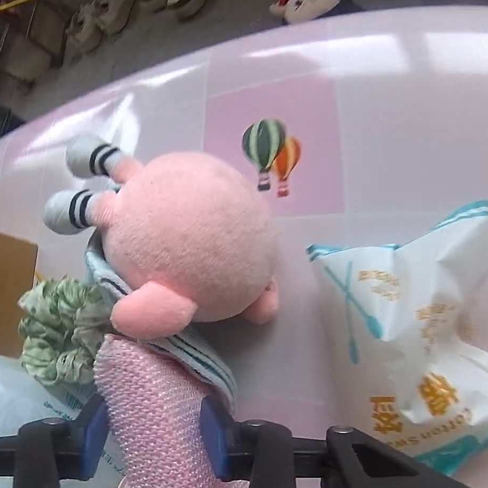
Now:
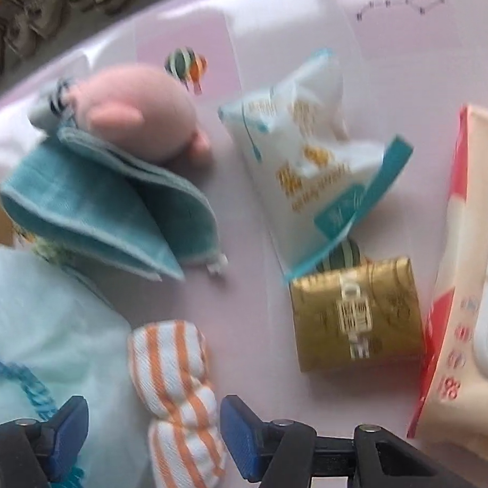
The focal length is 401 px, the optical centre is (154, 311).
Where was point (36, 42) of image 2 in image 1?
[100, 39]
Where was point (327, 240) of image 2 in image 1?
hidden
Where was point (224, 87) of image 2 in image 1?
[322, 199]
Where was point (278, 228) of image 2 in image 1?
hidden
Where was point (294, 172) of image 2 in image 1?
[398, 405]
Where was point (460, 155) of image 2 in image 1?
out of view
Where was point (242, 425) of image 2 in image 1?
on the gripper
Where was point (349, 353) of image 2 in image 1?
out of view
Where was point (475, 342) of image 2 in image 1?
out of view
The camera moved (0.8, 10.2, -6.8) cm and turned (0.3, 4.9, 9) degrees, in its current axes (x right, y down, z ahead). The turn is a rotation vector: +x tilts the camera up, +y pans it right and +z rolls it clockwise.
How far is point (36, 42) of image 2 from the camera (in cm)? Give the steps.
Match in image 1: (100, 39)
Lens distortion: too large to triangulate
Depth by eye ≈ 115.5 cm
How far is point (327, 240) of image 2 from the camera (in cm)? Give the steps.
Match in image 1: hidden, so can't triangulate
Depth by eye ≈ 21.7 cm
